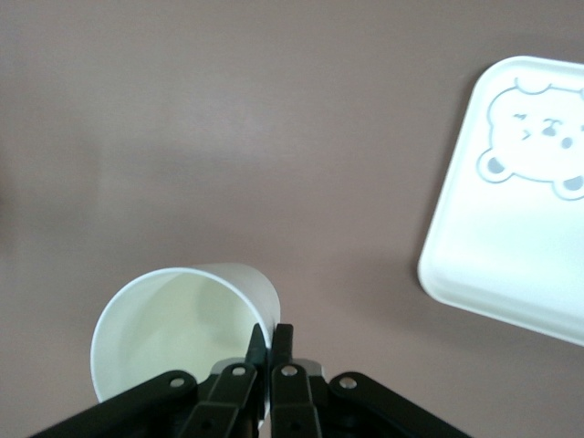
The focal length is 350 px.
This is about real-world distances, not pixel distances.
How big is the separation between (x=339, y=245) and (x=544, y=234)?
7.14 inches

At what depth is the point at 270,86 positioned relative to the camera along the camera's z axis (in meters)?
0.356

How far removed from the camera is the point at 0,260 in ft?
1.610

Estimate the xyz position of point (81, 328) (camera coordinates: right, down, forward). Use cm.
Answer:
(-28.4, 14.1, 46.7)

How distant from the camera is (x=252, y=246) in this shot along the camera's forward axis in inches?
15.19

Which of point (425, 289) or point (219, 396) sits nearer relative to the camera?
point (219, 396)

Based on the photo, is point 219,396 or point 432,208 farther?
point 432,208

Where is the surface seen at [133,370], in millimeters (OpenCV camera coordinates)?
(-71, 65, 154)

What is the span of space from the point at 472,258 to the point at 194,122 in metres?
0.313

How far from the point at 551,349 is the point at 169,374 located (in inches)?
13.79

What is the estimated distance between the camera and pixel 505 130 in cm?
30.4

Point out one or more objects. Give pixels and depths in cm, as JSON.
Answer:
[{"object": "tray", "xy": [511, 265], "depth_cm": 31.8}]

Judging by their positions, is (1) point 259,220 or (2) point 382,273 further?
(1) point 259,220

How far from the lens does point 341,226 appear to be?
14.03 inches

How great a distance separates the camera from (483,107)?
30.6 centimetres

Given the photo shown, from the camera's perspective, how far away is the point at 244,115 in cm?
36.8

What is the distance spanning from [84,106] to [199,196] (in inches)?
7.23

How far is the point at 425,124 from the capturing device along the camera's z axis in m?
0.323
